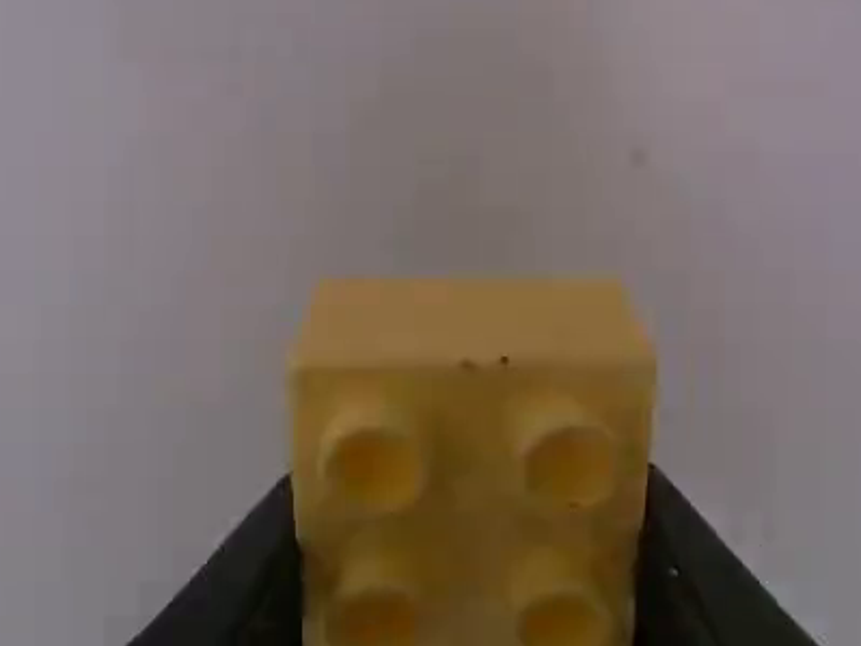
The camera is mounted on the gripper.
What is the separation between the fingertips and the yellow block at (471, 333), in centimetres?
Roughly 2.7 centimetres.
